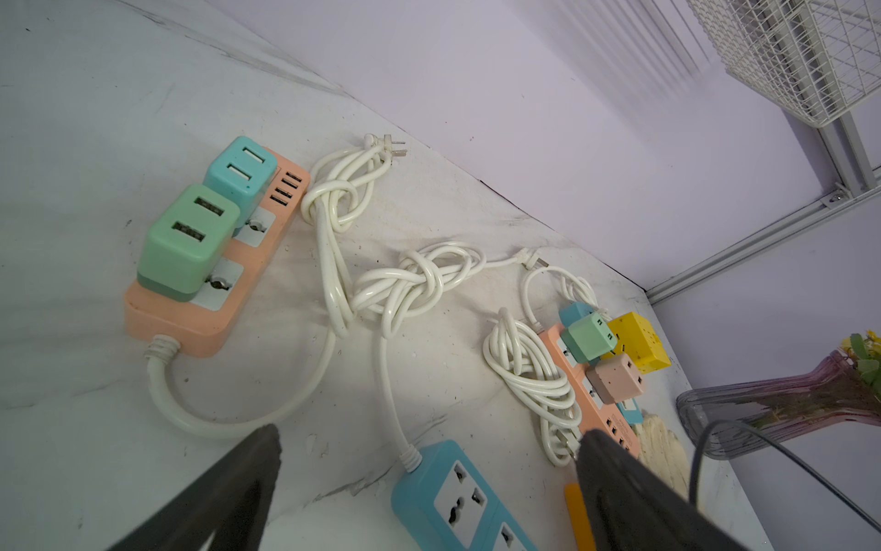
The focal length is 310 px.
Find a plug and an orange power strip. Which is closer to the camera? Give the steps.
Plug: pixel (191, 234), depth: about 14.9 cm
Orange power strip: pixel (200, 326), depth: about 17.0 cm
Comparison: 14.9 < 17.0
Closer: plug
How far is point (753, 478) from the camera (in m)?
0.561
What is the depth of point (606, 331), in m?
0.356
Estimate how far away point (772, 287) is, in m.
0.630
